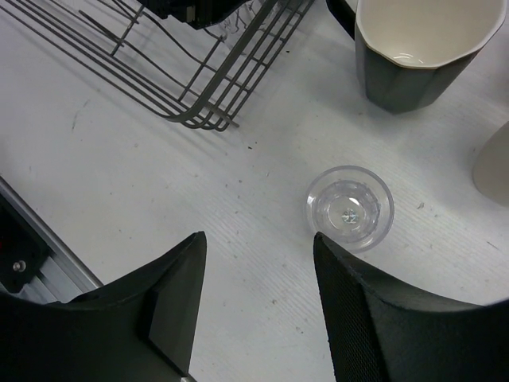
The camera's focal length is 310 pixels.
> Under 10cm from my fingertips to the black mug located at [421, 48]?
no
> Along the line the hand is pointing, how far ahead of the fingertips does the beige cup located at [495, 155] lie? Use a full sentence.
Ignoring sideways offset, the beige cup located at [495, 155] is ahead of the fingertips along the gripper's axis by 11cm.
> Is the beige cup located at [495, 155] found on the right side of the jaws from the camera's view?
yes
